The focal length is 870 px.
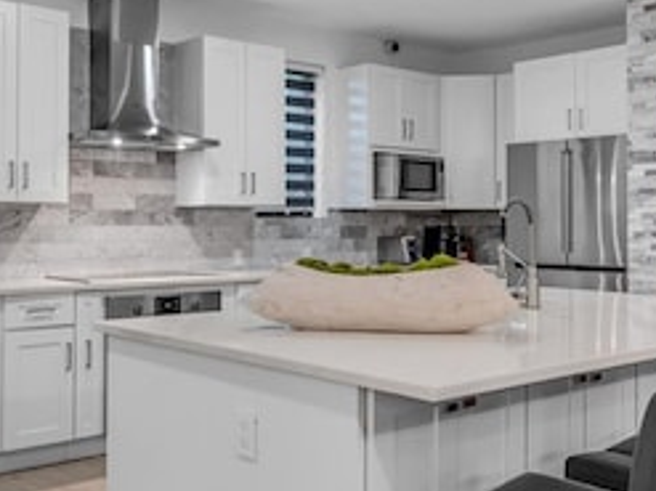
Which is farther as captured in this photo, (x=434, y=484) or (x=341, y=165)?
(x=341, y=165)

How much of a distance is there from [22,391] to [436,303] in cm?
252

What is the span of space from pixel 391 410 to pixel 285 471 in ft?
1.04

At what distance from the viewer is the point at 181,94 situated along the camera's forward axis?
207 inches

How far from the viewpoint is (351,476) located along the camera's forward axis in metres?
1.94

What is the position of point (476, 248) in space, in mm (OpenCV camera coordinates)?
(1136, 17, 7057)

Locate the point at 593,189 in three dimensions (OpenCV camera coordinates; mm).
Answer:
(1619, -351, 5679)

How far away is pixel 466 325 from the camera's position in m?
2.43

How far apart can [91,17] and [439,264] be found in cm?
318

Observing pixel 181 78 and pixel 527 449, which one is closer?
pixel 527 449

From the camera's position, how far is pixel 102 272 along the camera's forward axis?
16.3ft

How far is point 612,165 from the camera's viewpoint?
18.3ft

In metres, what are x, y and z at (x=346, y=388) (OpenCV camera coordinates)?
(0.03, 0.32, 1.95)

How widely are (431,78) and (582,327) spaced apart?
414 cm

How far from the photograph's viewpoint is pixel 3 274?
4553mm

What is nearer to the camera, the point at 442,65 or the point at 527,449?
the point at 527,449

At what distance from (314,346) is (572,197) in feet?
13.0

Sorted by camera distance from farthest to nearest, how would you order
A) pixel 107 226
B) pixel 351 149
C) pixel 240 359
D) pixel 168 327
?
1. pixel 351 149
2. pixel 107 226
3. pixel 168 327
4. pixel 240 359

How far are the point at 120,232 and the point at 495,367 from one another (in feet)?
11.8

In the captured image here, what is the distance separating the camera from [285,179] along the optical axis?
227 inches

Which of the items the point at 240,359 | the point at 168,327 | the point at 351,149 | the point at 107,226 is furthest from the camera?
the point at 351,149

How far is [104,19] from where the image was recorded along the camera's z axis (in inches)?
185

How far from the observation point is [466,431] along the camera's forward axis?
223cm
